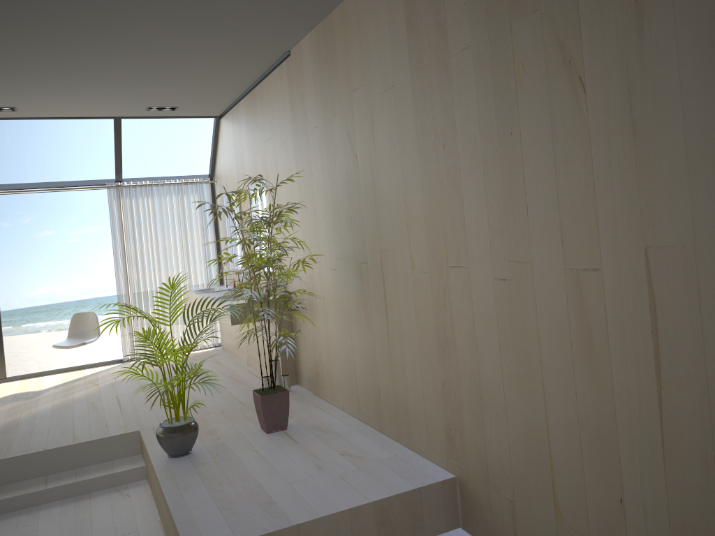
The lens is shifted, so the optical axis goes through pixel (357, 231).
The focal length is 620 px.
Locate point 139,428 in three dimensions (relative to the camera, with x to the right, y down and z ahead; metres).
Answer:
(-1.59, 1.45, 4.52)

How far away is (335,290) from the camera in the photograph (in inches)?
175

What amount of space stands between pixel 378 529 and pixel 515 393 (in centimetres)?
98

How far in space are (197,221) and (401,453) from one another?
477cm

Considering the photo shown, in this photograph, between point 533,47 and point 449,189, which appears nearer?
point 533,47

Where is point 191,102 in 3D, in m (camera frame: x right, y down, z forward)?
(-1.70, -1.31, 6.34)

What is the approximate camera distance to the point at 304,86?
183 inches

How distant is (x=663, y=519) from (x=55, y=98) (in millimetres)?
5668

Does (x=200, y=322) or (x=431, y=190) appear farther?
(x=200, y=322)

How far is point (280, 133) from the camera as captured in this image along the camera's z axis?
207 inches

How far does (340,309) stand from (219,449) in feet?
3.98

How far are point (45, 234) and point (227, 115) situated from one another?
1156 cm

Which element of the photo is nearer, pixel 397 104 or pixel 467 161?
pixel 467 161

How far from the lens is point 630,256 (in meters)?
2.07

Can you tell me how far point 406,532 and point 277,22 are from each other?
3.21 metres

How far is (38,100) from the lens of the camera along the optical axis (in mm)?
5657

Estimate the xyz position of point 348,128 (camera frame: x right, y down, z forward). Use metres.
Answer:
(-0.06, -0.67, 4.00)

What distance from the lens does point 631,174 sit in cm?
204

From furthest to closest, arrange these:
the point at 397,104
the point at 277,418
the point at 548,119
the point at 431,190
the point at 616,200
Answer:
the point at 277,418 → the point at 397,104 → the point at 431,190 → the point at 548,119 → the point at 616,200

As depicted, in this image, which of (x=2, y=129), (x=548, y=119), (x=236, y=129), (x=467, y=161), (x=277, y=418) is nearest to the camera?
(x=548, y=119)

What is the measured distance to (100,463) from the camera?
4356 mm

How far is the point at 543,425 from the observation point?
99.8 inches

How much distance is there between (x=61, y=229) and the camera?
16.3 meters
